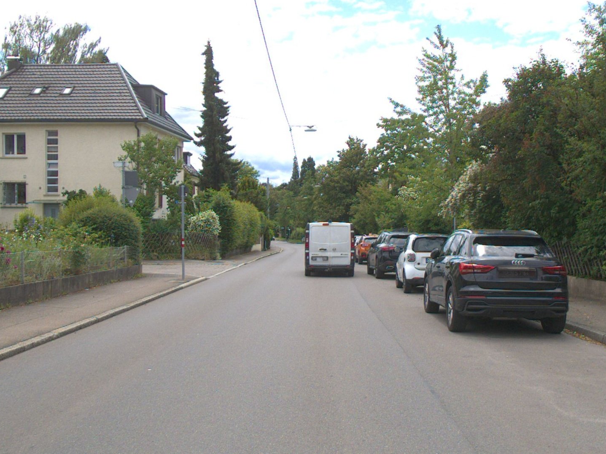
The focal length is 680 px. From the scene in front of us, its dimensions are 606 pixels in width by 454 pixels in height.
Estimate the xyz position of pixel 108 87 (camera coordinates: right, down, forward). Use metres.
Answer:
(-11.71, -8.03, 41.69)

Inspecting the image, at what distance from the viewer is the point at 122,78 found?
4216 centimetres

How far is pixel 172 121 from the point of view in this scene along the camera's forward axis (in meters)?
45.7

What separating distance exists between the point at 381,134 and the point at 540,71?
1840 inches

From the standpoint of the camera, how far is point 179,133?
44.8m

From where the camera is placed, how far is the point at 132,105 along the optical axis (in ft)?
131

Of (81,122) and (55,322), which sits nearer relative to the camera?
(55,322)

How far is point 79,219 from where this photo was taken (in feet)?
75.0

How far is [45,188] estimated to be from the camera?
39.7 meters

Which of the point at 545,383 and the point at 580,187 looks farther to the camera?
the point at 580,187

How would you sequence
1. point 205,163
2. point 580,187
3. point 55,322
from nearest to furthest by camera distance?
point 55,322, point 580,187, point 205,163

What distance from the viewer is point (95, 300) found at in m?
14.9

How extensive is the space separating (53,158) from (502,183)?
29.3 meters

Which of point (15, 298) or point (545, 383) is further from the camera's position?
point (15, 298)

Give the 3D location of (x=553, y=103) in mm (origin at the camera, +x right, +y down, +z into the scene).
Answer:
(5717, -2689, 15344)

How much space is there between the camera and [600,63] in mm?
13103

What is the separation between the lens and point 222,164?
55.7 m

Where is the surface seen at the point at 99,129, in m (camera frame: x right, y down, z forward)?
(-11.58, -5.30, 39.35)

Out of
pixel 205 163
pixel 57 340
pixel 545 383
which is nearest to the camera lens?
pixel 545 383

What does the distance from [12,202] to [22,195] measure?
1.66 metres

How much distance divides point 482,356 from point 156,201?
29.6m

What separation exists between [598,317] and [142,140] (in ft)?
95.3

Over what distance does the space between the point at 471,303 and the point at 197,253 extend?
90.5ft
